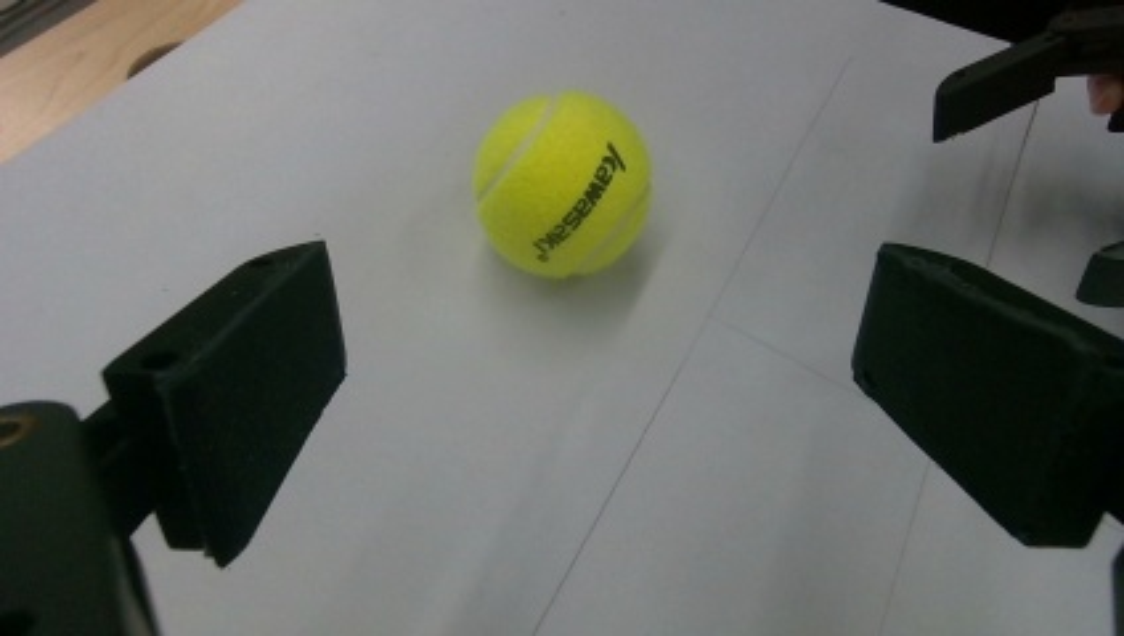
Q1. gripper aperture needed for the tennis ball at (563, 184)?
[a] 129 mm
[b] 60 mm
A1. b

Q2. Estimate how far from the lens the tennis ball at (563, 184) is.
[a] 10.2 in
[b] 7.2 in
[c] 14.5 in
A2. b

